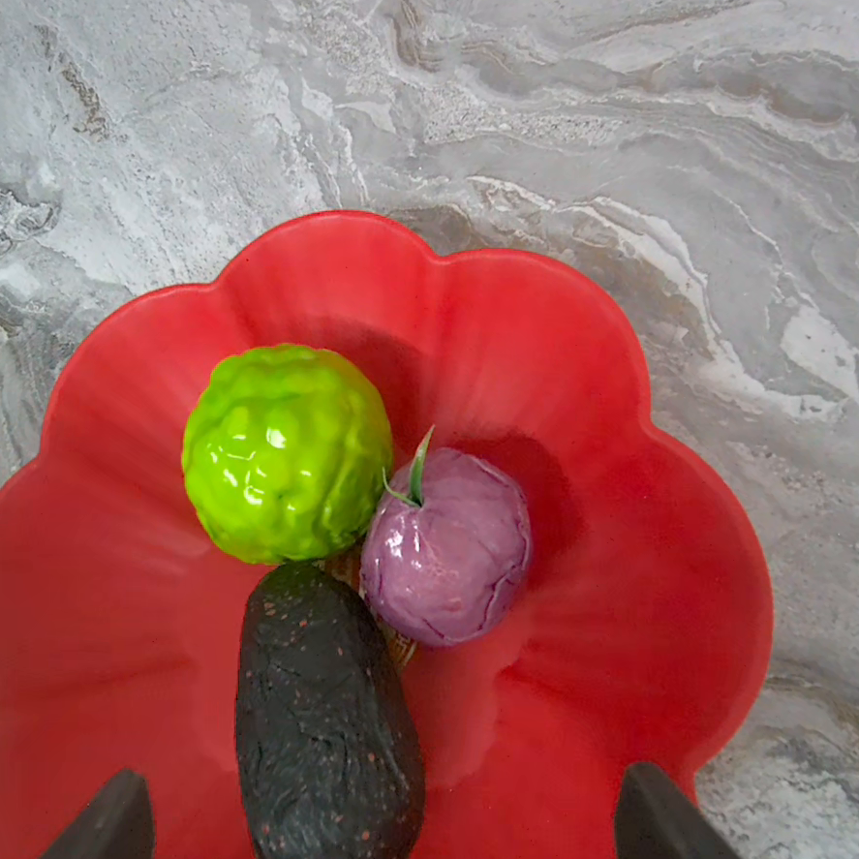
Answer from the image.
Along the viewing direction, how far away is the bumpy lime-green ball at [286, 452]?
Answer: 19.3 cm
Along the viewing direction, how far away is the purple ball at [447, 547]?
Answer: 18.8 cm
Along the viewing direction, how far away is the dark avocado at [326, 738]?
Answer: 17.7 cm
